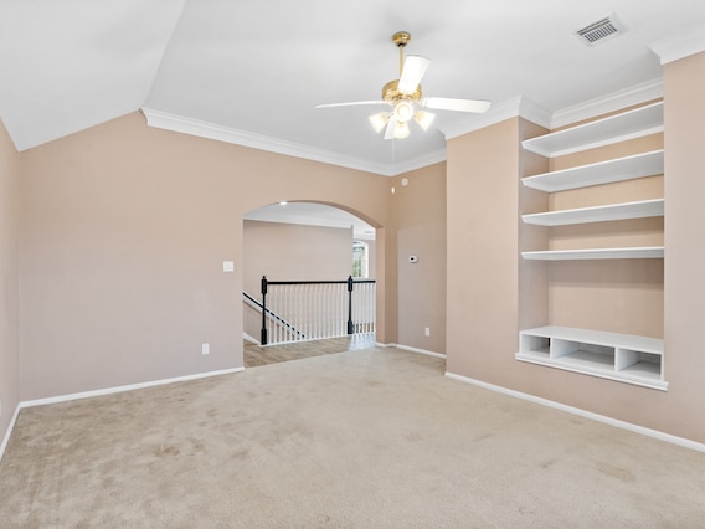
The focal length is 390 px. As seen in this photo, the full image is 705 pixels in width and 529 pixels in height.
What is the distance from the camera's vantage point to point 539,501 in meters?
2.16

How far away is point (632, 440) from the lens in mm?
2928

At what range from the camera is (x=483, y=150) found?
13.9ft

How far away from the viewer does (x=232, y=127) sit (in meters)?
4.52

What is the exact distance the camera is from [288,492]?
7.32 ft

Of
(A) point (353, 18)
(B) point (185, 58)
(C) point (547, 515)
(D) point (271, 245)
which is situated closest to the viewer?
(C) point (547, 515)

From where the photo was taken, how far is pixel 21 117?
2.88 meters

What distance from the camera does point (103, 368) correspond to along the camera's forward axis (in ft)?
12.7

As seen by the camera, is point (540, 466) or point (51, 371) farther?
point (51, 371)

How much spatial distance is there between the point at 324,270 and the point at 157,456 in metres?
8.49

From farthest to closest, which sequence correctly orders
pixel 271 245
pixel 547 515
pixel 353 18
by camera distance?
pixel 271 245, pixel 353 18, pixel 547 515

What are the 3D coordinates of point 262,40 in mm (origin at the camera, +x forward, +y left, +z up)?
(2777, 644, 1601)

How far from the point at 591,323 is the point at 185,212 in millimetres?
4430

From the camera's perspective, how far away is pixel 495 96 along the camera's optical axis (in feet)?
12.4

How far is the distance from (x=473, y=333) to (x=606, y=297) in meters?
1.31

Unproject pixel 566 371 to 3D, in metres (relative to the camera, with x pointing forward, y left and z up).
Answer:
(3.53, -1.94, -0.97)

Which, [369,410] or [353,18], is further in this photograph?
[369,410]

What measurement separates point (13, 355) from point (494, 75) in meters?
4.71

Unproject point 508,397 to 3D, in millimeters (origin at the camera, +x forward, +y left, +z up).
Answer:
(3850, -1536, -1317)

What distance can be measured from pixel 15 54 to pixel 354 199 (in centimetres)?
419

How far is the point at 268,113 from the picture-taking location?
162 inches

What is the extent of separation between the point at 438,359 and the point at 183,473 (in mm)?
3708
